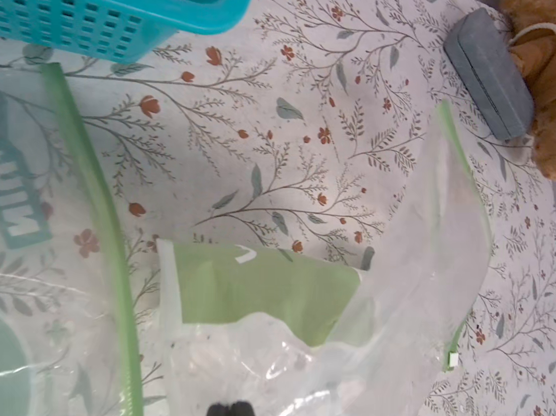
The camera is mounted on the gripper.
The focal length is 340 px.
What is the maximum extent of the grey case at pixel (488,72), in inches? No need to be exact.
roughly 7 in
